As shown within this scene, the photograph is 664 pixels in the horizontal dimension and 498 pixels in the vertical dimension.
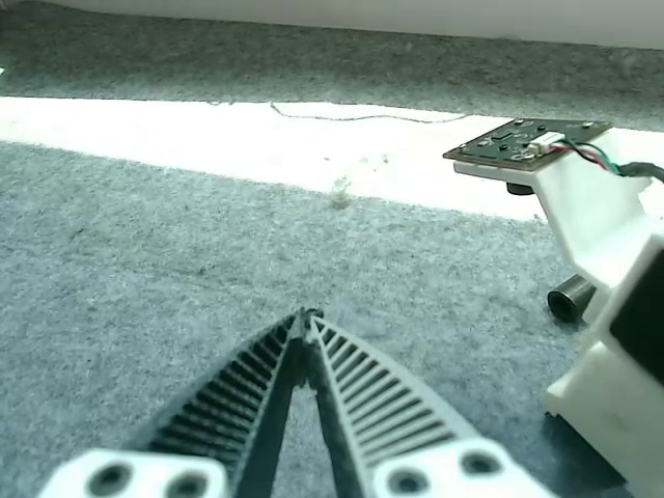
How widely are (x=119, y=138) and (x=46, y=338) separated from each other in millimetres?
167

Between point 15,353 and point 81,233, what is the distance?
0.265 ft

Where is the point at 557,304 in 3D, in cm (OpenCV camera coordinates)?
(11.4, 2.9, 23.7)

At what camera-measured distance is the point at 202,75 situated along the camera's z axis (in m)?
0.400

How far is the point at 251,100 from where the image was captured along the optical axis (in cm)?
37.3

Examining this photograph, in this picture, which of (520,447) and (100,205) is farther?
(100,205)

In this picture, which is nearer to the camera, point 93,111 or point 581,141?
point 581,141

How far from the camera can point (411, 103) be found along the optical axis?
1.184 ft

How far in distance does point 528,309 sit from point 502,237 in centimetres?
4.9

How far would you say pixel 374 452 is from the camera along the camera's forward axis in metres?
0.079

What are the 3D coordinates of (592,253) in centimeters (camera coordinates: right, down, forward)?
(8.1, 0.2, 14.6)

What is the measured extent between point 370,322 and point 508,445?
8.3 centimetres

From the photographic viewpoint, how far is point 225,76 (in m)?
0.397

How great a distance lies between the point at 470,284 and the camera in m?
0.253

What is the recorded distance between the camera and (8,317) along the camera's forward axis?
0.835ft

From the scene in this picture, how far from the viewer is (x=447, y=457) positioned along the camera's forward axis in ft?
0.241

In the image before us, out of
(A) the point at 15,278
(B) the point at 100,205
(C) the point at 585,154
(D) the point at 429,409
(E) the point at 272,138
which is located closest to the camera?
(D) the point at 429,409

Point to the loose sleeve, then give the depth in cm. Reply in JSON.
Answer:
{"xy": [571, 299], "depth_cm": 22.7}

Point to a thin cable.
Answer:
[356, 118]
